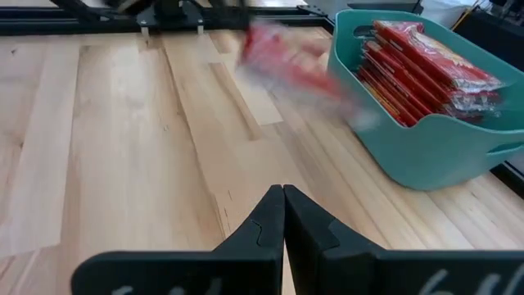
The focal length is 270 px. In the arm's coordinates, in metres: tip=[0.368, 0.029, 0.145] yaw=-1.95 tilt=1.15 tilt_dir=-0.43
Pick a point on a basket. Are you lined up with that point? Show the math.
Basket: at (431, 155)
Where the gripper would land if lowered straight down: below the picture
Offset right in the picture ~ 0.183 m
Offset up in the picture ~ 0.128 m
Picture right, in the arm's axes = (cos(yaw), sin(yaw)) = (cos(-1.95), sin(-1.95)) = (-0.370, -0.929)
Picture up, in the arm's axes = (-sin(yaw), cos(yaw)) = (0.929, -0.370)
Move = offset right * picture right + offset up * picture up = 0.183 * (-0.370, -0.929) + 0.128 * (0.929, -0.370) = (0.051, -0.217) m
New position = tip + move = (0.368, 0.029) + (0.051, -0.217) = (0.419, -0.188) m
Length of the move = sqrt(0.051**2 + (-0.217)**2) = 0.223 m
Lined up (within 0.02 m)? 0.223 >= 0.02, so no
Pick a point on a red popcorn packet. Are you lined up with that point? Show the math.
Red popcorn packet: at (446, 65)
Where the gripper would land if lowered straight down: below the picture
Offset right in the picture ~ 0.224 m
Offset up in the picture ~ 0.235 m
Picture right, in the arm's axes = (cos(yaw), sin(yaw)) = (cos(-1.95), sin(-1.95)) = (-0.370, -0.929)
Picture up, in the arm's axes = (-sin(yaw), cos(yaw)) = (0.929, -0.370)
Move = offset right * picture right + offset up * picture up = 0.224 * (-0.370, -0.929) + 0.235 * (0.929, -0.370) = (0.135, -0.295) m
New position = tip + move = (0.368, 0.029) + (0.135, -0.295) = (0.503, -0.266) m
Length of the move = sqrt(0.135**2 + (-0.295)**2) = 0.324 m
Lined up (within 0.02 m)? 0.324 >= 0.02, so no
